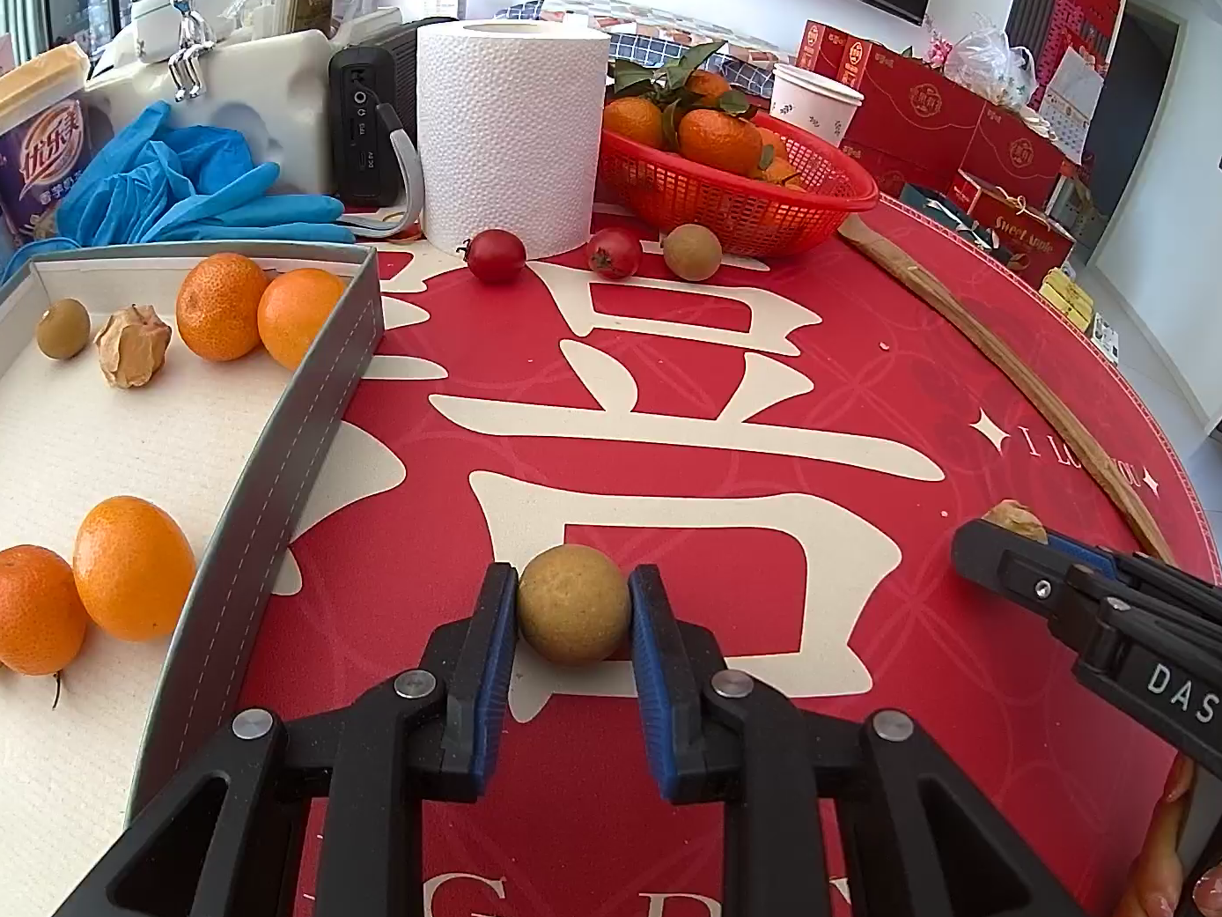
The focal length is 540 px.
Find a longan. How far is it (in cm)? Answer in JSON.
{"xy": [572, 614], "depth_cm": 10.5}
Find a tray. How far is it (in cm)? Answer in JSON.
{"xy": [267, 462], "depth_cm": 10.9}
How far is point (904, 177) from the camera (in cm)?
110.5
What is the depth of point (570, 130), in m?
0.186
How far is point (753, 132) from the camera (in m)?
0.210
